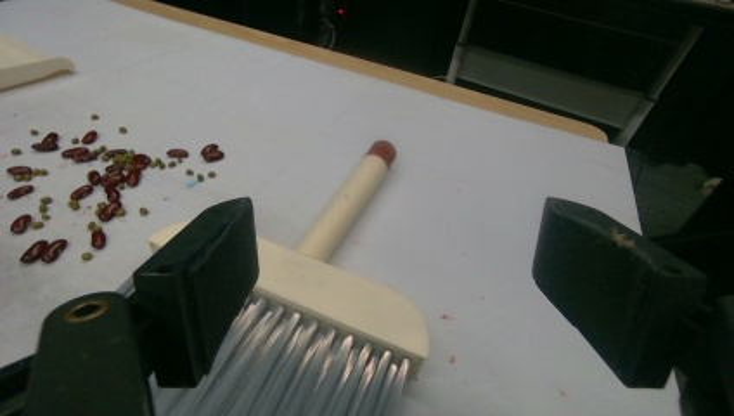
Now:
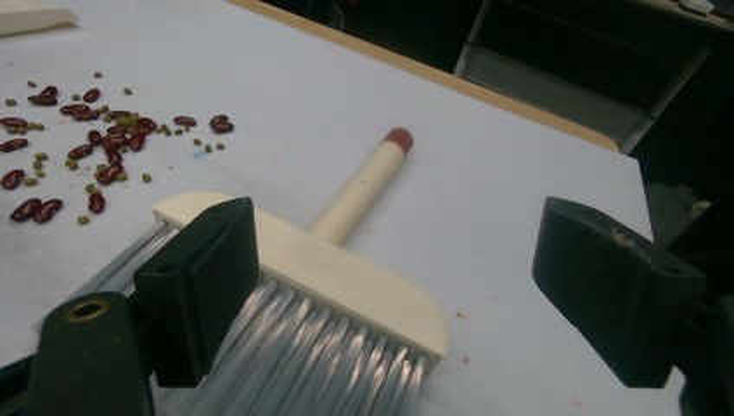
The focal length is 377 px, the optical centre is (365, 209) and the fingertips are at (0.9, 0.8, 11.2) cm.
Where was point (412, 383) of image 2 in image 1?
[397, 385]
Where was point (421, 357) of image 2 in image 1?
[405, 361]
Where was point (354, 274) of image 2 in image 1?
[338, 287]
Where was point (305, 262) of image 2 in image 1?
[292, 279]
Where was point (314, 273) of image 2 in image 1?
[301, 288]
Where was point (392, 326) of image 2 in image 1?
[376, 333]
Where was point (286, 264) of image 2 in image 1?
[274, 282]
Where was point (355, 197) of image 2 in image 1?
[339, 212]
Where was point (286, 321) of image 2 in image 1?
[276, 335]
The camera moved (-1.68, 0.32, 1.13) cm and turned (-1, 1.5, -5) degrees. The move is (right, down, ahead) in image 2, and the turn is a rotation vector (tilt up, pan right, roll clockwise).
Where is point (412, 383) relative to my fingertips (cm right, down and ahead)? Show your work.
Match in image 1: (397, 385)
Lens distortion: small
Without the rotation = (397, 385) rotated by (1, -1.5, 5) degrees = (372, 378)
Shift in x = 372 - 412 = -40 px
Pixels from centre = 372 - 365 = 7 px
Depth = (focal length * move right - pixels from centre * move ahead) / shift = (377 * (-1.68) - 7 * 1.13) / (-40) = (-633.36 - 7.91) / (-40) = -641.27 / (-40) = 16.0 cm
Right of the camera = (x - centre x) * depth / focal length = (412 - 365) * 16.0 / 377 = 2.0 cm
Down from the camera = (y - centre y) * depth / focal length = (383 - 209) * 16.0 / 377 = 7.4 cm
From the fingertips = (right, down, depth) - fingertips = (2.0, 7.4, 16.0) - (0.9, 0.8, 11.2) = (1.1, 6.6, 4.8) cm
Would the fingertips close on that exact spot? no
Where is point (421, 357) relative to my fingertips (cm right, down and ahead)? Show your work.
Match in image 1: (405, 361)
Lens distortion: small
Without the rotation = (405, 361) rotated by (1, -1.5, 5) degrees = (382, 356)
Shift in x = 382 - 421 = -39 px
Pixels from centre = 382 - 365 = 17 px
Depth = (focal length * move right - pixels from centre * move ahead) / shift = (377 * (-1.68) - 17 * 1.13) / (-39) = (-633.36 - 19.21) / (-39) = -652.57 / (-39) = 16.7 cm
Right of the camera = (x - centre x) * depth / focal length = (421 - 365) * 16.7 / 377 = 2.5 cm
Down from the camera = (y - centre y) * depth / focal length = (357 - 209) * 16.7 / 377 = 6.6 cm
From the fingertips = (right, down, depth) - fingertips = (2.5, 6.6, 16.7) - (0.9, 0.8, 11.2) = (1.6, 5.8, 5.5) cm
Would the fingertips close on that exact spot? no
